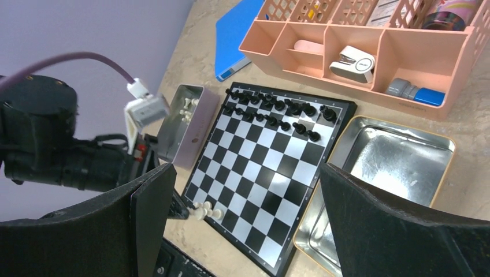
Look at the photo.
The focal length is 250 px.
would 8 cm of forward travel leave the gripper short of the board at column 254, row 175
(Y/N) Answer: Y
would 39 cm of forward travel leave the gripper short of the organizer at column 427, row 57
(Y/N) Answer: N
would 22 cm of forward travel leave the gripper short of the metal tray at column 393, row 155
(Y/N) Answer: N
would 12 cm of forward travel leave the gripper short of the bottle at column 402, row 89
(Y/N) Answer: Y
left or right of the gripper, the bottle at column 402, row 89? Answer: That's right.
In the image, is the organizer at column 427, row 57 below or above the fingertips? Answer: In the image, the organizer at column 427, row 57 is above the fingertips.
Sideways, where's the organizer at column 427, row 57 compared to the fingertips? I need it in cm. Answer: From here, 22 cm to the right.
